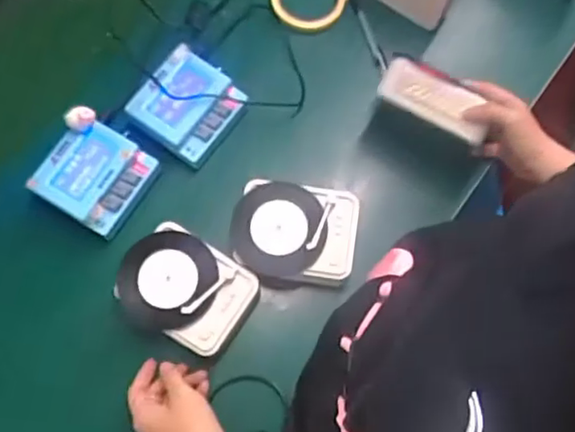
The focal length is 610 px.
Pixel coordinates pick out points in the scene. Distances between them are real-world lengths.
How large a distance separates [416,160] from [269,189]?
0.711 ft

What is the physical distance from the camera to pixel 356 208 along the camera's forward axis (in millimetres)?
663

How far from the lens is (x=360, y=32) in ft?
2.512

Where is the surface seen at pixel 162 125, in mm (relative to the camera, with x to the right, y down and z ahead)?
(-138, -100, 687)

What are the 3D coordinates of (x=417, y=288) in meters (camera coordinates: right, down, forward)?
(0.093, 0.052, 0.433)

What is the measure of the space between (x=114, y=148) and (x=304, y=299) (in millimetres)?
265

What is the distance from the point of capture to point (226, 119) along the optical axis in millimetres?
698

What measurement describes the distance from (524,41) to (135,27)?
512 millimetres

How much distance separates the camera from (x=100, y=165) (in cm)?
67.2

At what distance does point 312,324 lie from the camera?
66.4 centimetres

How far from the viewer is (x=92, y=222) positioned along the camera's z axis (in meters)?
0.659

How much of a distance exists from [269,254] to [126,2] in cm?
32.8

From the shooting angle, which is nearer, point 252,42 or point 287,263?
point 287,263

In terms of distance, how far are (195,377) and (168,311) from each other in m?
0.074

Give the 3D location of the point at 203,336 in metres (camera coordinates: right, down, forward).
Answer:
(-0.084, 0.121, 0.616)

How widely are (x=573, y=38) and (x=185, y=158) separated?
55.0cm

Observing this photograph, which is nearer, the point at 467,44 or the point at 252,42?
the point at 252,42

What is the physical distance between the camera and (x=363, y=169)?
0.758 meters

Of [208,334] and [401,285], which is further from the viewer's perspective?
[208,334]

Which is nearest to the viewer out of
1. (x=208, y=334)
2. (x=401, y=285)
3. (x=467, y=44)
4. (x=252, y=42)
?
(x=401, y=285)

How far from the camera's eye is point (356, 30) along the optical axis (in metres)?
0.766

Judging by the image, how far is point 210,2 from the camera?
0.759 meters

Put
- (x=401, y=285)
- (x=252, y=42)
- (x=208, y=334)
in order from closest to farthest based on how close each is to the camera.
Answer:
(x=401, y=285)
(x=208, y=334)
(x=252, y=42)
